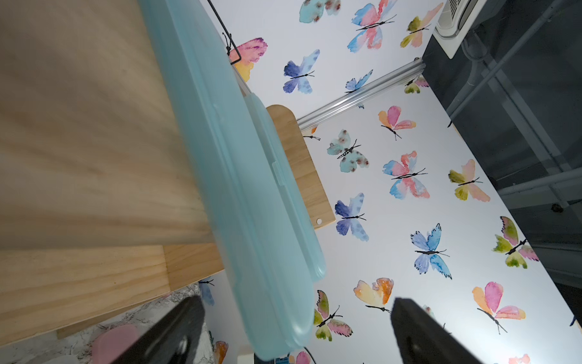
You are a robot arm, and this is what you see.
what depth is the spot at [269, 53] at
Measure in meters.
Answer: ~0.510m
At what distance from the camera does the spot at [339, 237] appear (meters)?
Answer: ~0.695m
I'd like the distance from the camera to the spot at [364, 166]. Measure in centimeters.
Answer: ~71.5cm
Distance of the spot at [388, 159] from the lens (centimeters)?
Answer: ~69.8cm
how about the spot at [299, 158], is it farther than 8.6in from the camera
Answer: yes
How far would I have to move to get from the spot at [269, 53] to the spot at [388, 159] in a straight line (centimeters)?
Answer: ~46.5cm
